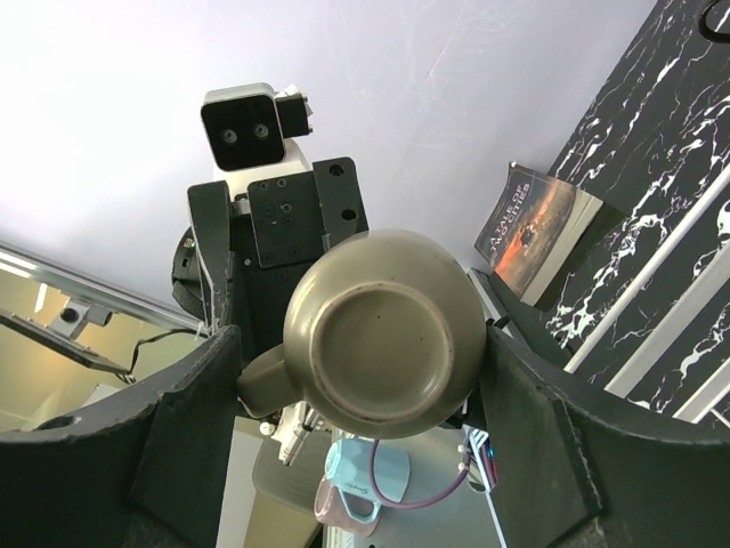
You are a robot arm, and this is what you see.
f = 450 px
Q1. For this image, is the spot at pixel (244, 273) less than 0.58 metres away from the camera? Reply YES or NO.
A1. YES

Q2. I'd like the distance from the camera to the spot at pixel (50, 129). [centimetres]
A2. It's roughly 65.0 centimetres from the lens.

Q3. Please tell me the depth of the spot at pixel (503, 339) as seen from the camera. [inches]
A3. Looks like 4.9 inches.

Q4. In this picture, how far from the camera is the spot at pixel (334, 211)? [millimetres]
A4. The depth is 221 millimetres.

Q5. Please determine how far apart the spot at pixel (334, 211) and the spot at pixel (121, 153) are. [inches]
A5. About 23.3 inches apart.

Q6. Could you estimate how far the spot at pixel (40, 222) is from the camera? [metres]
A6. 0.712 metres, roughly.

